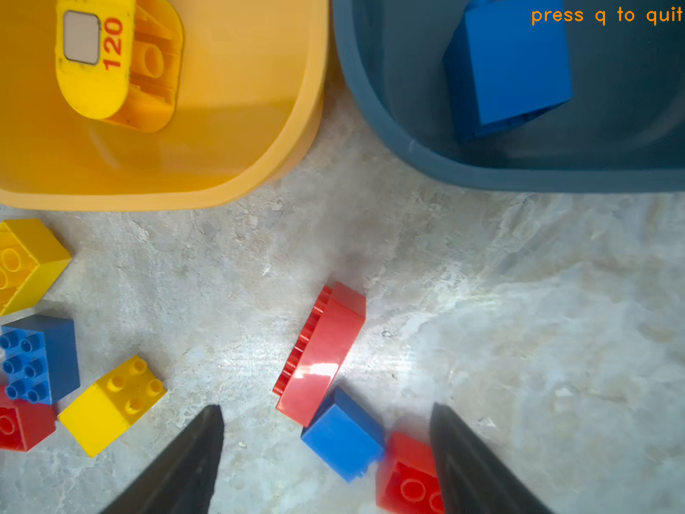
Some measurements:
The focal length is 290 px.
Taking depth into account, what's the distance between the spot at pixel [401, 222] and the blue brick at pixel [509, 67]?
around 7.4 cm
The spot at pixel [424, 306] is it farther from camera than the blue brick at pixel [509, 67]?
yes
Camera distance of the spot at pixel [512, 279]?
around 15.6 cm
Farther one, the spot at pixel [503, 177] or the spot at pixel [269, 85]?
the spot at pixel [269, 85]
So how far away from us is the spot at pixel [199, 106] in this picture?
around 15.3 cm
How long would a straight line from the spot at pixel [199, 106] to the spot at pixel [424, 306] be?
around 16.0 cm
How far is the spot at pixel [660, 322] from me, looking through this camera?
around 15.2 cm
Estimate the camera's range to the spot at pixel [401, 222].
around 15.6 cm
